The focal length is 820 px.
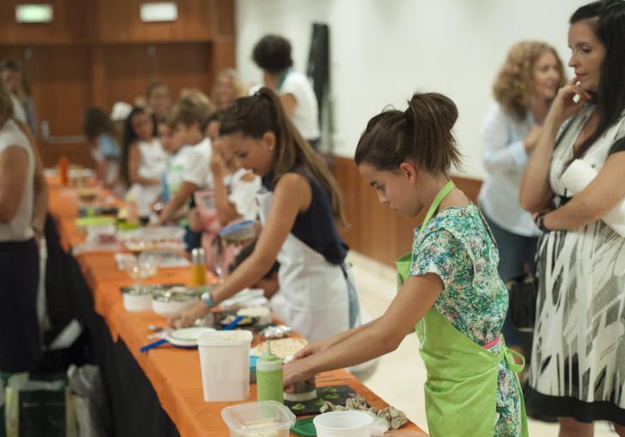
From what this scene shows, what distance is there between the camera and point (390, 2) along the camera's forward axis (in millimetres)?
6297

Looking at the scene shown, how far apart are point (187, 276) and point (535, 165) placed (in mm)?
1519

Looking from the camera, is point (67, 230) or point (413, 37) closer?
point (67, 230)

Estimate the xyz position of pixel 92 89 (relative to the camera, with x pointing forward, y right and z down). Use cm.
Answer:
(1127, -300, -176)

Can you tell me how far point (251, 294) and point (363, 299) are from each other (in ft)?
10.0

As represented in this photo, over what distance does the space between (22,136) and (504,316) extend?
92.4 inches

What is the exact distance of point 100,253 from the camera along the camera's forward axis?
3.88 m

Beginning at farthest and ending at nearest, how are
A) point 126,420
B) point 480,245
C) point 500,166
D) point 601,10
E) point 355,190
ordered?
point 355,190, point 500,166, point 126,420, point 601,10, point 480,245

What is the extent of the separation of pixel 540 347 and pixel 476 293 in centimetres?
71

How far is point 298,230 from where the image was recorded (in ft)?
9.35

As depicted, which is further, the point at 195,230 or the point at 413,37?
the point at 413,37

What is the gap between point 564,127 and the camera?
96.2 inches

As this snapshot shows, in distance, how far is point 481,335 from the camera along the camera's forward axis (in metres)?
1.78

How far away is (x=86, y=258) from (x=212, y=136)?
1047mm

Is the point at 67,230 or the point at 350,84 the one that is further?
the point at 350,84

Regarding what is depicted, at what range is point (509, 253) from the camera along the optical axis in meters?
3.88

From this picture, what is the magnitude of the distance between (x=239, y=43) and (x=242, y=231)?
28.2ft

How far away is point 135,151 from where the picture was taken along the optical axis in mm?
6154

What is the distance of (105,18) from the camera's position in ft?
35.8

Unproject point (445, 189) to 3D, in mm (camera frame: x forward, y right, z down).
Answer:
(1784, 289, -64)

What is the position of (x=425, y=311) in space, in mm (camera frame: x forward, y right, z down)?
(1730, 237, 197)

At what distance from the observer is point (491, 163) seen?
12.8ft

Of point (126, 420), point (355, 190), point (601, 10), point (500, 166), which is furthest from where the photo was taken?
point (355, 190)
